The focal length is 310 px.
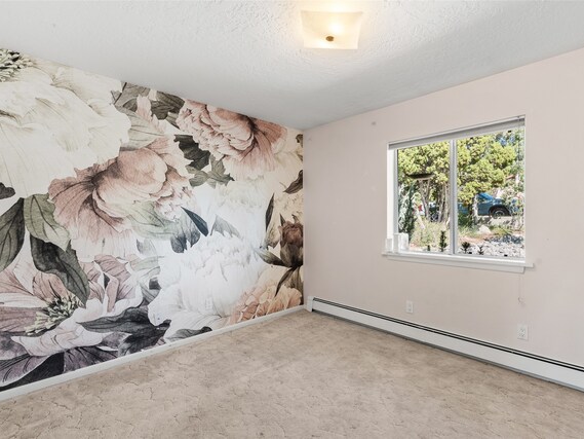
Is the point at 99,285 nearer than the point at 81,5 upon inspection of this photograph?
No

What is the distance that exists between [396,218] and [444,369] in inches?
60.0

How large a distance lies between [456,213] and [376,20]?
1.91m

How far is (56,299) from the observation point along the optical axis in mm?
2392

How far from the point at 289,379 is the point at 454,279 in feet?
5.61

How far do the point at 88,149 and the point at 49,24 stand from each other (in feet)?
2.93

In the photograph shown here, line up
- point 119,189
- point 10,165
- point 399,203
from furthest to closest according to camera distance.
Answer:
point 399,203, point 119,189, point 10,165

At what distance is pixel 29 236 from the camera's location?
2286 millimetres

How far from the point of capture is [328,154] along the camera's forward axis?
393 cm

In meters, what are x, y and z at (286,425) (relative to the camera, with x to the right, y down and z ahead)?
(-0.03, 1.24, 1.89)

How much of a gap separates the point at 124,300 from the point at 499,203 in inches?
132

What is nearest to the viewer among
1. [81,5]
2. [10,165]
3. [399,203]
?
[81,5]

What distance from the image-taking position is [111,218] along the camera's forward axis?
2663mm

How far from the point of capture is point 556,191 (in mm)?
2295

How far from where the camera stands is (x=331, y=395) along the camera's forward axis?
2.19 m

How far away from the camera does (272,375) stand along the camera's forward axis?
8.09 ft

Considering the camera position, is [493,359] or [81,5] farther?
[493,359]

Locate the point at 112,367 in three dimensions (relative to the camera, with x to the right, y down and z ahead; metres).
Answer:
(-1.50, 1.23, 2.63)

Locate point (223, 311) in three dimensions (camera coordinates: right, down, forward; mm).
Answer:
(-743, 989, 3406)

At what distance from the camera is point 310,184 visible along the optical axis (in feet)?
13.7

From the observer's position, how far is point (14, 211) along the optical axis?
2238 millimetres

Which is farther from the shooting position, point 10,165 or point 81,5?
point 10,165

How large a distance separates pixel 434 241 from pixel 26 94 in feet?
11.9
